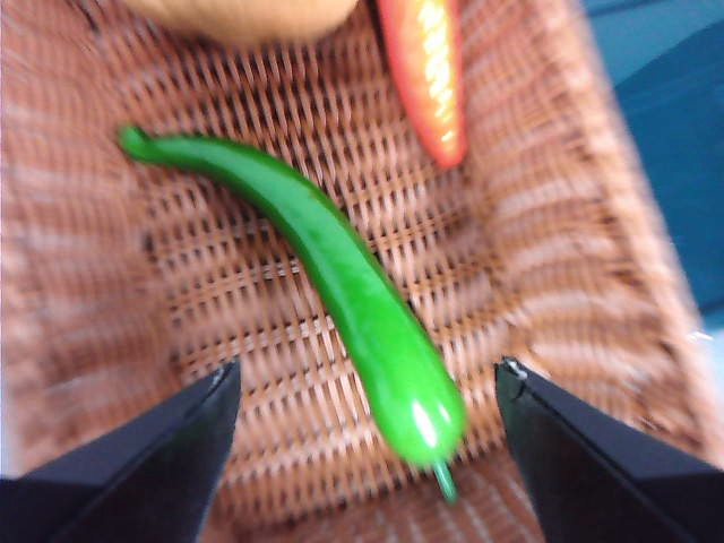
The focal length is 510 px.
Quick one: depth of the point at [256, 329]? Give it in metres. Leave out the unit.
0.204
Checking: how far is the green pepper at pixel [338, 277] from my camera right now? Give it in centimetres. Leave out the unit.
18.0
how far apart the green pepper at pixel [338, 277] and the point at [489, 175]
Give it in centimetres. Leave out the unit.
7.7
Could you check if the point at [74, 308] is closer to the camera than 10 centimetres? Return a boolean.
False
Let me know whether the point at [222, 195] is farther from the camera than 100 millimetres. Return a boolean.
True
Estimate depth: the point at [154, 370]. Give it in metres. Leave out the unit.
0.183
